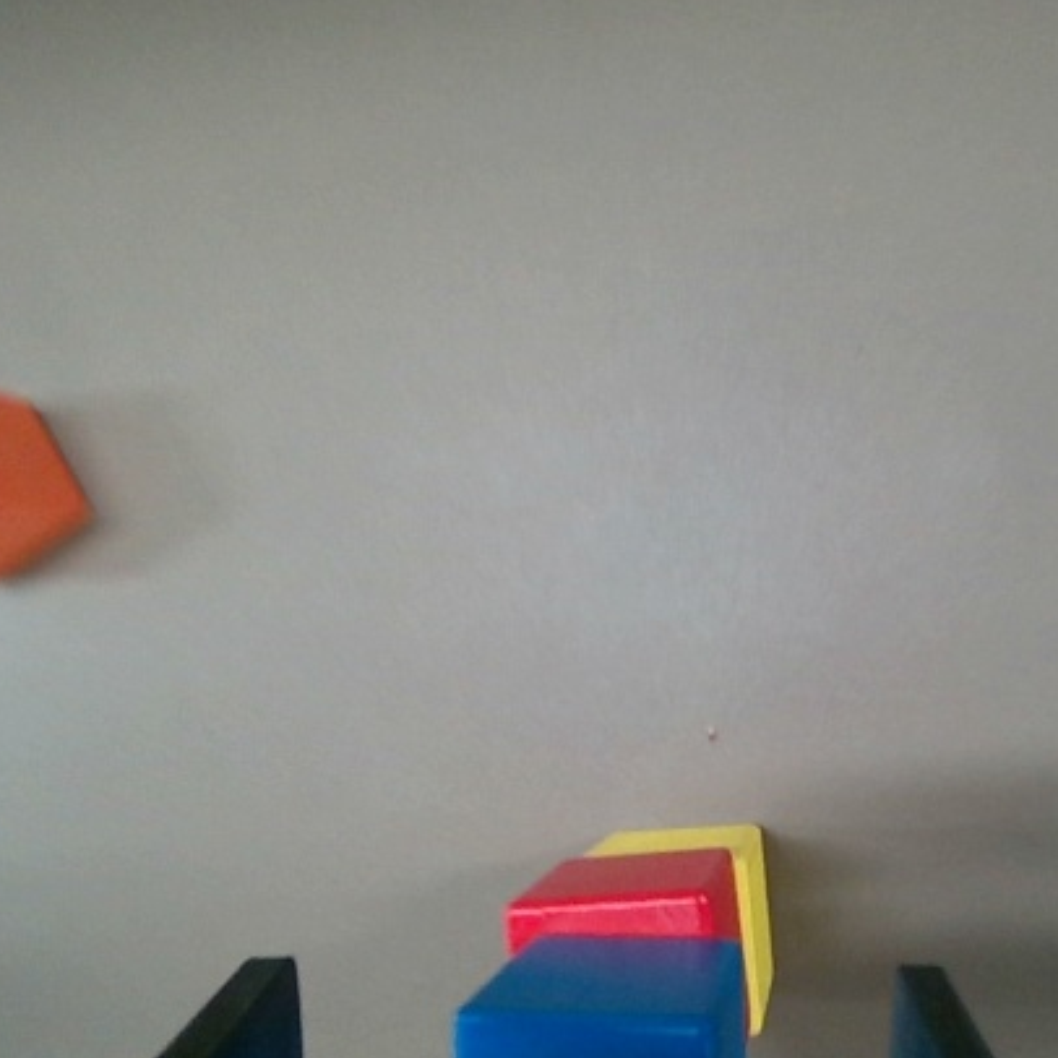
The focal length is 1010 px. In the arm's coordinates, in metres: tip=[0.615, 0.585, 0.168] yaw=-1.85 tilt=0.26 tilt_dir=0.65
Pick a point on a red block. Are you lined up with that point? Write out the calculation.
Red block: at (676, 892)
Spot straight below the gripper: (692, 890)
Offset right in the image ≈ -0.003 m
Offset up in the image ≈ 0.000 m
Image right, in the arm's axes = (cos(yaw), sin(yaw)) = (cos(-1.85), sin(-1.85)) = (-0.276, -0.961)
Image up, in the arm's axes = (-sin(yaw), cos(yaw)) = (0.961, -0.276)
Move = offset right × image right + offset up × image up = -0.003 × (-0.276, -0.961) + 0.000 × (0.961, -0.276) = (0.001, 0.003) m
New position = tip + move = (0.615, 0.585) + (0.001, 0.003) = (0.616, 0.588) m
Distance to move = √(0.001² + 0.003²) = 0.003 m
Lined up (within 0.02 m)? 0.003 < 0.02, so yes
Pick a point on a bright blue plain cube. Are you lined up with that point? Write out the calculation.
Bright blue plain cube: at (600, 1056)
Spot straight below the gripper: (692, 890)
Offset right in the image ≈ -0.007 m
Offset up in the image ≈ -0.019 m
Image right, in the arm's axes = (cos(yaw), sin(yaw)) = (cos(-1.85), sin(-1.85)) = (-0.276, -0.961)
Image up, in the arm's axes = (-sin(yaw), cos(yaw)) = (0.961, -0.276)
Move = offset right × image right + offset up × image up = -0.007 × (-0.276, -0.961) + (-0.019) × (0.961, -0.276) = (-0.016, 0.012) m
New position = tip + move = (0.615, 0.585) + (-0.016, 0.012) = (0.599, 0.597) m
Distance to move = √((-0.016)² + 0.012²) = 0.02000 m
Lined up (within 0.02 m)? 0.02000 ≥ 0.02, so no
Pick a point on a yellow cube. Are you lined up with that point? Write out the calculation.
Yellow cube: at (746, 861)
Spot straight below the gripper: (692, 890)
Offset right in the image ≈ 0.005 m
Offset up in the image ≈ -0.003 m
Image right, in the arm's axes = (cos(yaw), sin(yaw)) = (cos(-1.85), sin(-1.85)) = (-0.276, -0.961)
Image up, in the arm's axes = (-sin(yaw), cos(yaw)) = (0.961, -0.276)
Move = offset right × image right + offset up × image up = 0.005 × (-0.276, -0.961) + (-0.003) × (0.961, -0.276) = (-0.004, -0.004) m
New position = tip + move = (0.615, 0.585) + (-0.004, -0.004) = (0.611, 0.581) m
Distance to move = √((-0.004)² + (-0.004)²) = 0.006 m
Lined up (within 0.02 m)? 0.006 < 0.02, so yes
